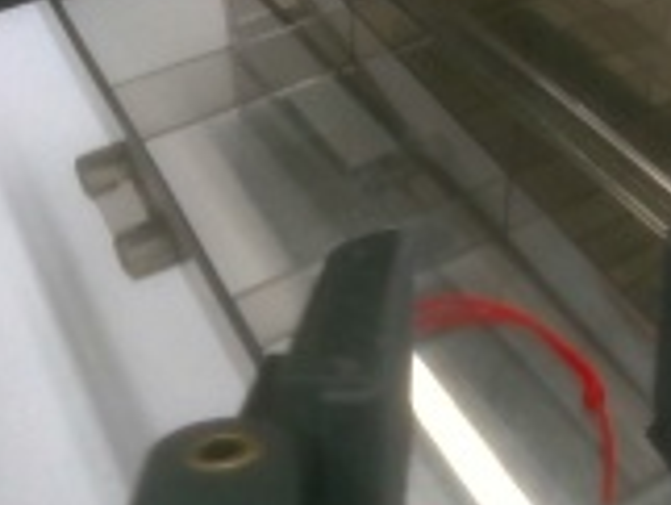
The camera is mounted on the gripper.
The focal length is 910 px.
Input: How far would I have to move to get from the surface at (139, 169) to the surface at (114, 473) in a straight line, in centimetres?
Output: Roughly 9.8 centimetres in a straight line.
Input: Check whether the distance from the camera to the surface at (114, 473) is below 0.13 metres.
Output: no
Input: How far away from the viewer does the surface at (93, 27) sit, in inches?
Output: That's 11.0 inches.
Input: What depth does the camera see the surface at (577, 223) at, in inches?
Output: Its depth is about 7.1 inches.
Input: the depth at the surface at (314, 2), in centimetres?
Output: It's 25.2 centimetres away.
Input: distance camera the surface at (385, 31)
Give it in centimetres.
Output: Its depth is about 22.5 centimetres.
